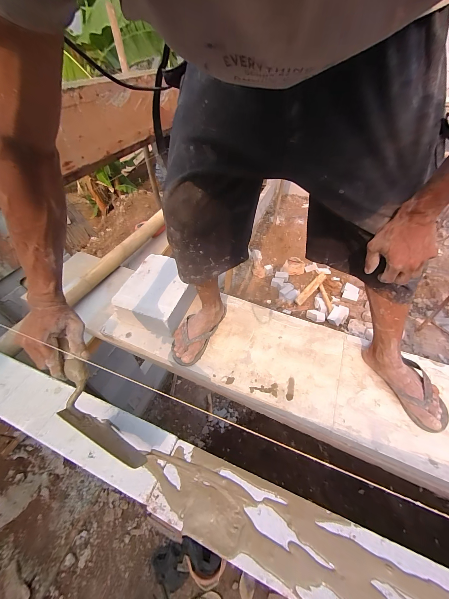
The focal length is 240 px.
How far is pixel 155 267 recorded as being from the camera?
81.2 cm

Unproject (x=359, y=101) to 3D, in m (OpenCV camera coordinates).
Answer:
(0.196, -0.287, 0.347)

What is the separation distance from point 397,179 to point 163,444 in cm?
57.8

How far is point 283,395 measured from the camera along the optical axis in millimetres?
641

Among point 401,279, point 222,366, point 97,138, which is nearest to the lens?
point 401,279

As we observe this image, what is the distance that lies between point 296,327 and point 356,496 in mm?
1608

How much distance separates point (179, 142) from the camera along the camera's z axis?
370 millimetres

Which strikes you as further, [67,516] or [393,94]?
[67,516]

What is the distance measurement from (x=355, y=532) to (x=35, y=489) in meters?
2.320

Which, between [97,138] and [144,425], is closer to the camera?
[144,425]

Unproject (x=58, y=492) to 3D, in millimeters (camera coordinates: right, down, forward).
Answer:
(-1226, 1421, 1763)

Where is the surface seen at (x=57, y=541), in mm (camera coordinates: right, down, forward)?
(-1133, 1641, 1622)

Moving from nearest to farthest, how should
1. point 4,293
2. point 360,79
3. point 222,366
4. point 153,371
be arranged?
point 360,79 < point 222,366 < point 4,293 < point 153,371

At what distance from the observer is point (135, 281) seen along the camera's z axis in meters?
0.767

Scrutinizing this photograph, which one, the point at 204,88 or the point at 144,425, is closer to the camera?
the point at 204,88

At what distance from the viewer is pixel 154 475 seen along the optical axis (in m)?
0.374

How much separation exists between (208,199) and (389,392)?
67.0 centimetres

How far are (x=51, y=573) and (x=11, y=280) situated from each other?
190.4 cm

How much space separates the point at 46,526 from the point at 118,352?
4.062 feet

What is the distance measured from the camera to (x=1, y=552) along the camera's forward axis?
1.497 m

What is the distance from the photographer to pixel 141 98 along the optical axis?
1.351 m

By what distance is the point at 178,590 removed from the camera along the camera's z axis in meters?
1.476

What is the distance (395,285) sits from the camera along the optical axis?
1.654 feet
